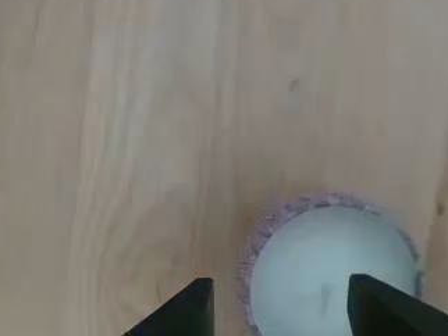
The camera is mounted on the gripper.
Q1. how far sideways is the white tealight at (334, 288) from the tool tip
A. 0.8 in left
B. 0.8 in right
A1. B. 0.8 in right

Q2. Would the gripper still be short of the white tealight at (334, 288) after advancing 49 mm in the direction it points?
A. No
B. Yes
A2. A. No

